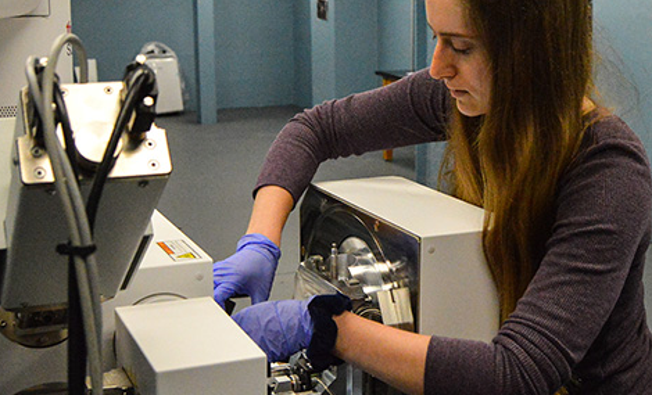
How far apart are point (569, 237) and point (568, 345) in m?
0.13

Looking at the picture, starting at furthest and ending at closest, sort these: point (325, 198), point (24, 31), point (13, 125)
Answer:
point (325, 198) > point (24, 31) > point (13, 125)

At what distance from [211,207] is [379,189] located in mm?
3722

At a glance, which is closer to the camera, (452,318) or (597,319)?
(597,319)

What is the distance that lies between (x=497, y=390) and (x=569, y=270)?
0.17m

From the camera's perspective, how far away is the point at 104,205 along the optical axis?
807 millimetres

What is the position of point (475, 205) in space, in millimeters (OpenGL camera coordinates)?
(243, -14, -1528)

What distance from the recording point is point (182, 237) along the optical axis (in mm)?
1475

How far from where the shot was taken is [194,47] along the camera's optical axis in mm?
9365

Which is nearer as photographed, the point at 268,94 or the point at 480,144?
the point at 480,144

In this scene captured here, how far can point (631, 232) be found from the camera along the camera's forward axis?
3.87 feet

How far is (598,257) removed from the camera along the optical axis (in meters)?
1.16

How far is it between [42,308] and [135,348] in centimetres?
12

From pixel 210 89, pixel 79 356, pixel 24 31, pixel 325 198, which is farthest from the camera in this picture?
pixel 210 89

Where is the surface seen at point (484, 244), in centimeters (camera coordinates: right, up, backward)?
(23, -7, -136)

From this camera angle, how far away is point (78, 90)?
0.80 meters

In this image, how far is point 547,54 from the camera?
4.03ft

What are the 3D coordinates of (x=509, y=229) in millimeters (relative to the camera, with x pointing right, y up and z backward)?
(254, -44, -1298)

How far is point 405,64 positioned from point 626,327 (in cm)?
659

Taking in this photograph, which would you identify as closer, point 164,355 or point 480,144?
point 164,355

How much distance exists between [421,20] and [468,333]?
4.54 metres

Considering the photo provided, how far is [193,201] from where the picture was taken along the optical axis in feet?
17.8

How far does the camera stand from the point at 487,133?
1.29m
